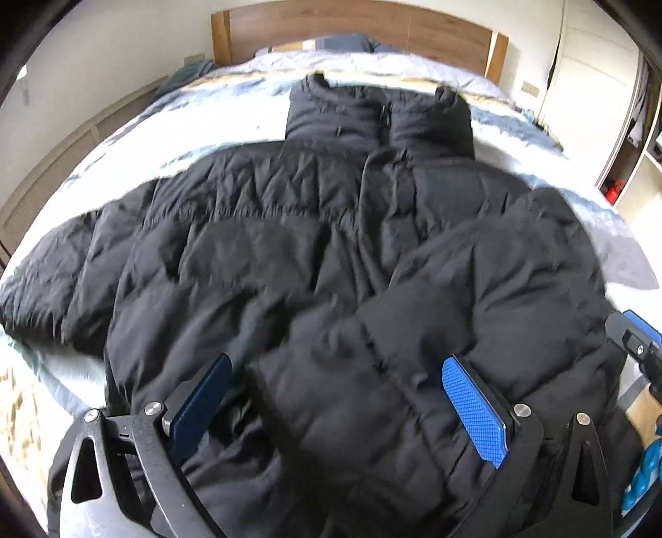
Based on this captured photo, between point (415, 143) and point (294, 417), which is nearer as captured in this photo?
point (294, 417)

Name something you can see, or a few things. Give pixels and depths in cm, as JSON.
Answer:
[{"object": "black puffer jacket", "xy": [290, 248], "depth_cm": 19.6}]

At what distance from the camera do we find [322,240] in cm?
20.8

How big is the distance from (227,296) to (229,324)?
20 mm

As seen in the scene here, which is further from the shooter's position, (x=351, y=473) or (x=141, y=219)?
(x=141, y=219)

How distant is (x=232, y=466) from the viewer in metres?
0.09

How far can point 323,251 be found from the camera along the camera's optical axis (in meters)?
0.20

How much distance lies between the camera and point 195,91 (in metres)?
0.73

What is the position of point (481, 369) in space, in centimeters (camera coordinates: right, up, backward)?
(7.2, -4.2, -10.6)

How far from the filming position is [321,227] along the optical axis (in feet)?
0.71

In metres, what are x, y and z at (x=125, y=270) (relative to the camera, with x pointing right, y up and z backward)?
(-0.182, 0.011, -0.166)

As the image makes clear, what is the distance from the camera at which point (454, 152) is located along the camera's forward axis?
30.5 cm

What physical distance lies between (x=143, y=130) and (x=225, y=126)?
0.37m

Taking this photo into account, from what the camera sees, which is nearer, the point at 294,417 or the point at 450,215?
the point at 294,417

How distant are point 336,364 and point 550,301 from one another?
0.419 ft

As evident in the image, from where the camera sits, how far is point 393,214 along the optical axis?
0.773 feet

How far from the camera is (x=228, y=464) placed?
9.3 centimetres

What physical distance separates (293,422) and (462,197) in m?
0.26
